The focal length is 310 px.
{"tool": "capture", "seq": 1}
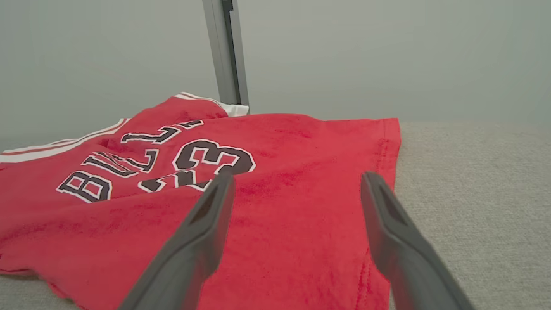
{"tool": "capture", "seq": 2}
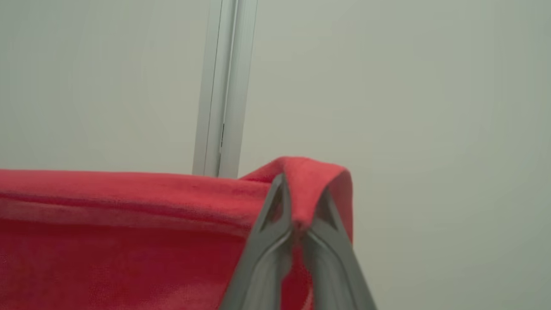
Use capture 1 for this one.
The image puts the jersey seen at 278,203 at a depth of 24.1 centimeters.
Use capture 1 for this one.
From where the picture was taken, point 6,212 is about 23.7 centimeters away.
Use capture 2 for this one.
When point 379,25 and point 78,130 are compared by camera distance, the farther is point 78,130.
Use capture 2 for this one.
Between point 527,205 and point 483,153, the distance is 9.4 centimeters.
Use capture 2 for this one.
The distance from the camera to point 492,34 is 40.2 centimeters.
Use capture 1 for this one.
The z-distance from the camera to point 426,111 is 70.6 centimeters.
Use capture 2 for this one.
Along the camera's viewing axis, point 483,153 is 41.3 centimeters out.
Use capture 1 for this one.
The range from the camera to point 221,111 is 36.7 centimeters.
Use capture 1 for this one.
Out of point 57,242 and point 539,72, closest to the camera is point 57,242.
